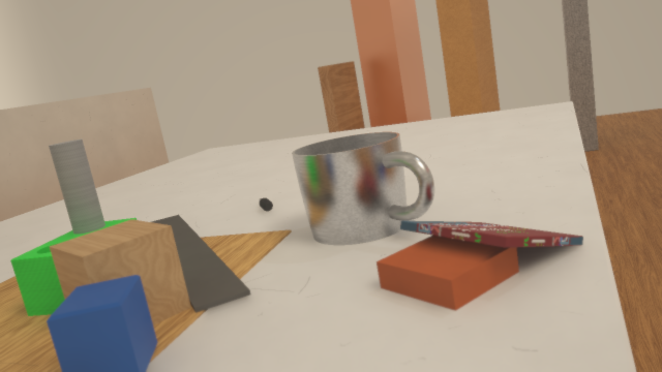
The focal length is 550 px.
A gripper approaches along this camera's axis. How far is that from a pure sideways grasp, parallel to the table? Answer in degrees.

12 degrees

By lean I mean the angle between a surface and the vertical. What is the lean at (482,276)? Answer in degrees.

0 degrees

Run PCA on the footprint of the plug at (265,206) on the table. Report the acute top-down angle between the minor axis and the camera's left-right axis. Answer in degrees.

16 degrees

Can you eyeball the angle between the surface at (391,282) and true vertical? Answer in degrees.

0 degrees

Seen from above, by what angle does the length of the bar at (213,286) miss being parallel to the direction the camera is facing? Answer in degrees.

22 degrees

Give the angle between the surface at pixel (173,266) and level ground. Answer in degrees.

90 degrees

